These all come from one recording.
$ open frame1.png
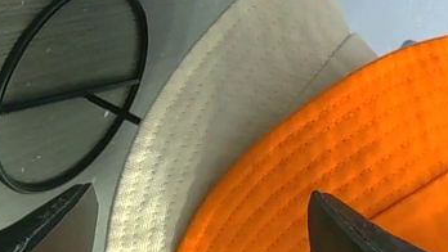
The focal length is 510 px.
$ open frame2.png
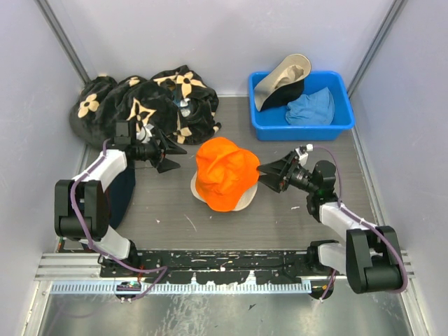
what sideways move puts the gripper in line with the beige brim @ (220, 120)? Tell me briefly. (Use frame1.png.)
Close to 8 mm to the right.
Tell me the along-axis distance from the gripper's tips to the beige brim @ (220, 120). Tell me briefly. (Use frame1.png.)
58 mm along the approach axis.
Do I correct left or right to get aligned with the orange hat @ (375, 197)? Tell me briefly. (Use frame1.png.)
It's right for the orange hat @ (375, 197).
